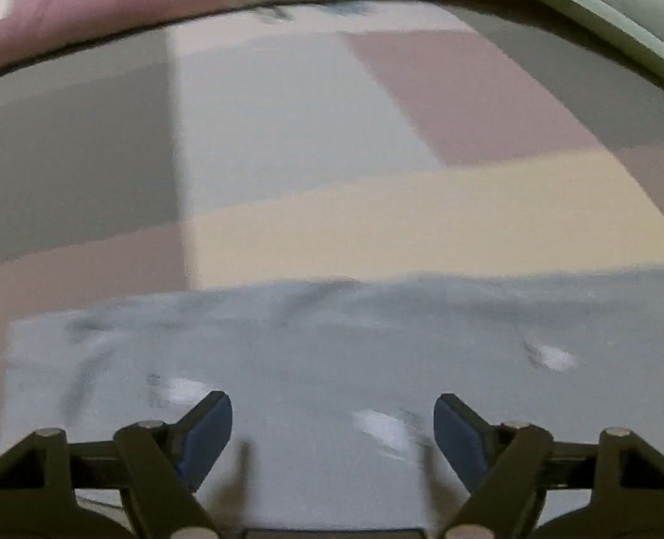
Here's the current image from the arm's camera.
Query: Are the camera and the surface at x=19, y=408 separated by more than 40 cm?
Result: nope
